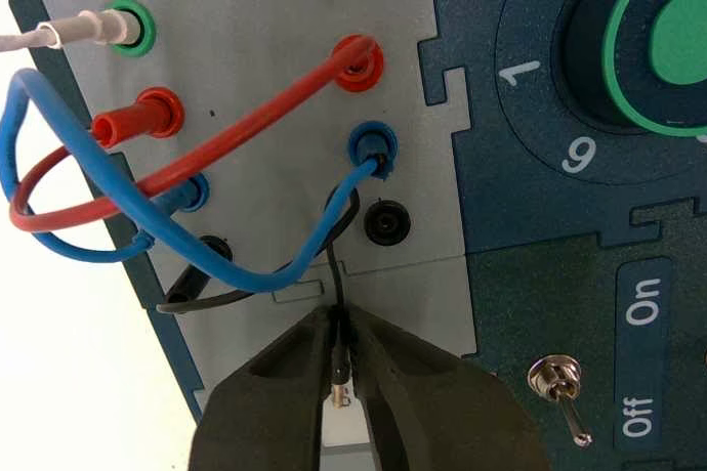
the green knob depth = 9 cm
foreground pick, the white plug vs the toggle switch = the white plug
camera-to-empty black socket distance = 13 cm
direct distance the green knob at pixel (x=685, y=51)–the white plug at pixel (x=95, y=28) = 12 cm
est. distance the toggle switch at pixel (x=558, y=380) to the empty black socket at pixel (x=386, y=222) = 8 cm
